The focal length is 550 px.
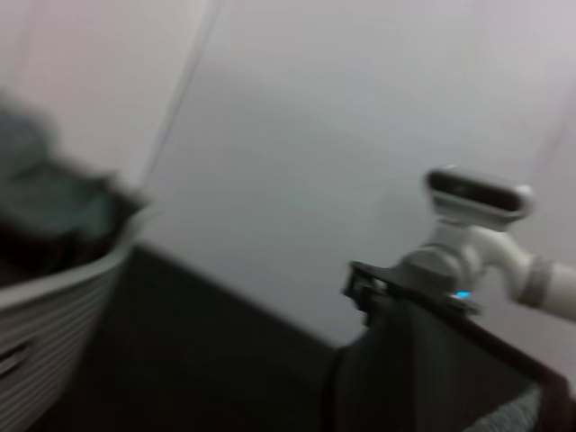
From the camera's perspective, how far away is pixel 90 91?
2.385 feet

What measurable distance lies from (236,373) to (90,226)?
1.247 feet

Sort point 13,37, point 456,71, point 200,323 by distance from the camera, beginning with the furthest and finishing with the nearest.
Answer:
1. point 456,71
2. point 200,323
3. point 13,37

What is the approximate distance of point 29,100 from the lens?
2.052 ft

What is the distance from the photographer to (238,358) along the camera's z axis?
75.8cm

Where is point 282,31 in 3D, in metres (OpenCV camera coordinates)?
(0.000, -0.321, 0.941)

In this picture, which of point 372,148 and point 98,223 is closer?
point 98,223

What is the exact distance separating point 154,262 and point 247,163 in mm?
242

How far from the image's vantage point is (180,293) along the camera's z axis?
89.5cm

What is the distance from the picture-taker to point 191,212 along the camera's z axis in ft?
3.250

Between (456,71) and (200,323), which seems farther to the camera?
(456,71)

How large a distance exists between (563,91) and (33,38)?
2.667 ft

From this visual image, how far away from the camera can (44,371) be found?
373mm

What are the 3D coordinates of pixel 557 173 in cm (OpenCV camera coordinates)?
(47.2, -7.8, 95.0)

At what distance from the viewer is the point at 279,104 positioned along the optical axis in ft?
3.137

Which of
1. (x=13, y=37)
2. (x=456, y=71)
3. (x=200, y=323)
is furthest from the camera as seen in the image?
(x=456, y=71)

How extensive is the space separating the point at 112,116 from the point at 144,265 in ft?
0.877

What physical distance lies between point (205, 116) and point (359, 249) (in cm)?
36.3

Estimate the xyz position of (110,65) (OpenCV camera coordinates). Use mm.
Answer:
(-230, -206, 742)

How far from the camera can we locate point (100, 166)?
83.8cm

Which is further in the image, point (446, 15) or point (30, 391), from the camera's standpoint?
point (446, 15)

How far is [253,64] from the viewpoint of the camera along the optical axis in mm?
950

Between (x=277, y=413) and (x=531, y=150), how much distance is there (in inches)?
24.59
